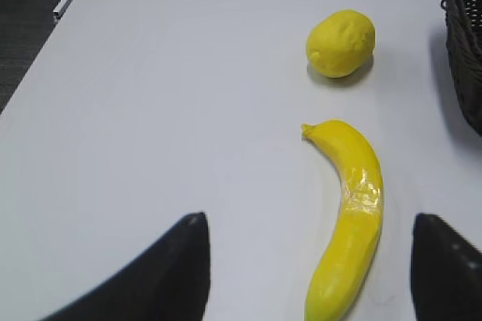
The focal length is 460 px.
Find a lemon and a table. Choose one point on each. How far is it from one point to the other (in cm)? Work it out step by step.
Lemon: pixel (340, 44), depth ≈ 43.9 cm
Table: pixel (187, 82), depth ≈ 47.4 cm
Gap in the image plane ≈ 15.8 cm
Depth gap = 47.4 - 43.9 = 3.5 cm
Straight-line distance = √(gap in the image plane² + depth gap²) = √(15.8² + 3.5²) = 16.2 cm
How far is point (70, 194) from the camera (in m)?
0.38
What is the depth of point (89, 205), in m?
0.38
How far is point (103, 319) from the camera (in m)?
0.07
